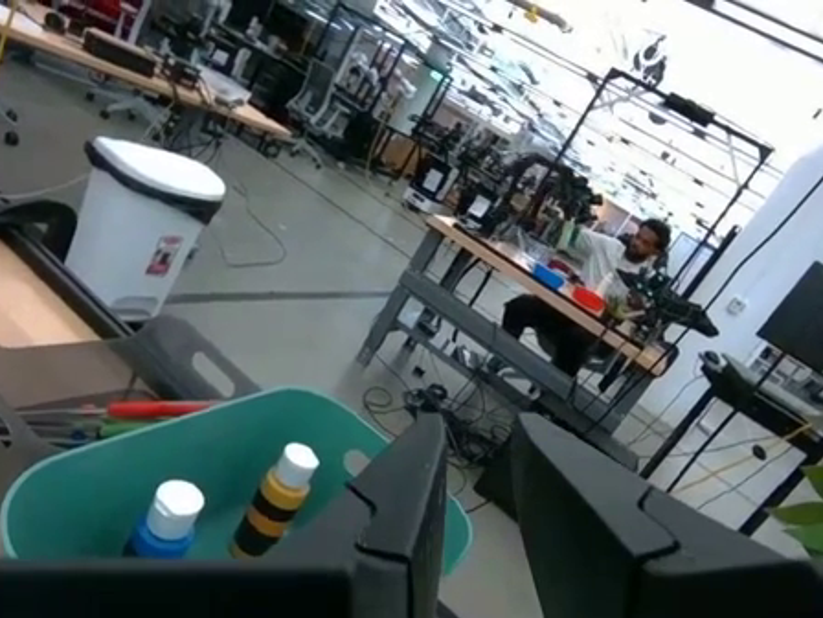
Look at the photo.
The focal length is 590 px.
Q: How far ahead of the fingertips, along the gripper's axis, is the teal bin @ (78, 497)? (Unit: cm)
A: 16.5cm
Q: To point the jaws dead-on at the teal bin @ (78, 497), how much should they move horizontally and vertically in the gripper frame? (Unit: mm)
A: left 191mm, down 134mm
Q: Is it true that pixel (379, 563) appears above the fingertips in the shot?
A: no
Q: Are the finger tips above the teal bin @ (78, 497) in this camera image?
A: yes
